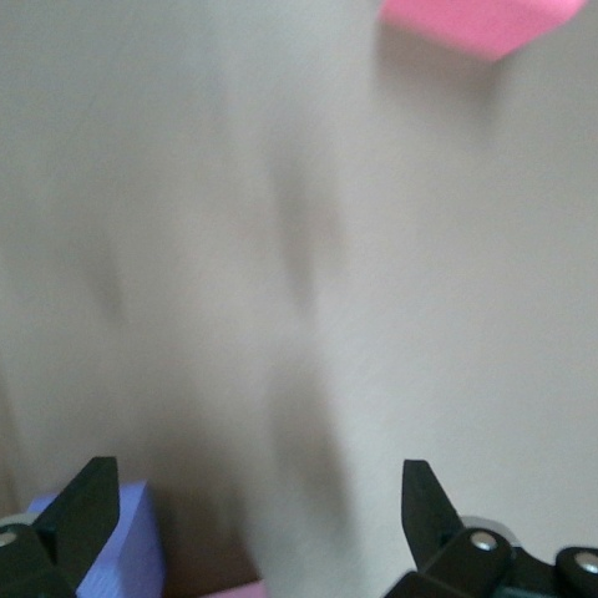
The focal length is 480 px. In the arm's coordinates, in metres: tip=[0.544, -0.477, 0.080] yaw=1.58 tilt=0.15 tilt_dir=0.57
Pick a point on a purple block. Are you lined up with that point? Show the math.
Purple block: at (127, 569)
Going straight down, the gripper lands at: (256, 388)
Gap right in the image ≈ -0.060 m
Gap up in the image ≈ -0.059 m
Image right, in the arm's axes = (cos(yaw), sin(yaw)) = (cos(1.58), sin(1.58)) = (-0.009, 1.000)
Image up, in the arm's axes = (-sin(yaw), cos(yaw)) = (-1.000, -0.009)
Move = gap right × image right + gap up × image up = -0.060 × (-0.009, 1.000) + (-0.059) × (-1.000, -0.009) = (0.060, -0.059) m
Target = tip + move = (0.544, -0.477) + (0.060, -0.059) = (0.604, -0.536) m
Distance to move = √(0.060² + (-0.059)²) = 0.084 m
Lined up (within 0.02 m)? 0.084 ≥ 0.02, so no
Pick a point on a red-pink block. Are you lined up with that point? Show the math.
Red-pink block: at (484, 28)
Going straight down, the gripper lands at: (256, 388)
Gap right in the image ≈ 0.101 m
Gap up in the image ≈ 0.164 m
Image right, in the arm's axes = (cos(yaw), sin(yaw)) = (cos(1.58), sin(1.58)) = (-0.009, 1.000)
Image up, in the arm's axes = (-sin(yaw), cos(yaw)) = (-1.000, -0.009)
Move = gap right × image right + gap up × image up = 0.101 × (-0.009, 1.000) + 0.164 × (-1.000, -0.009) = (-0.165, 0.100) m
Target = tip + move = (0.544, -0.477) + (-0.165, 0.100) = (0.379, -0.377) m
Distance to move = √((-0.165)² + 0.100²) = 0.193 m
Lined up (within 0.02 m)? 0.193 ≥ 0.02, so no
